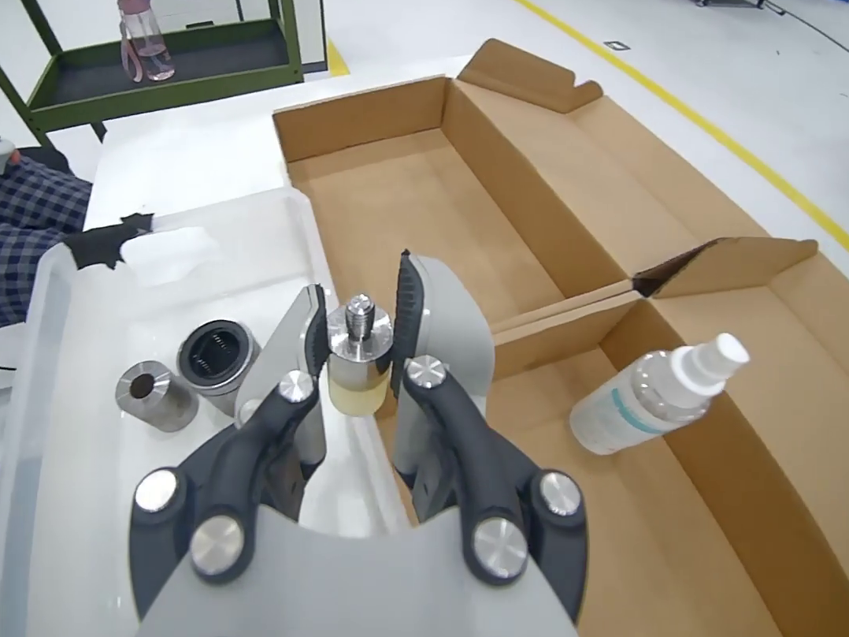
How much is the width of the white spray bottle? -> 4.1 cm wide.
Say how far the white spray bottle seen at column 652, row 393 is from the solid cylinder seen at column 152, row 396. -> Roughly 30.1 cm.
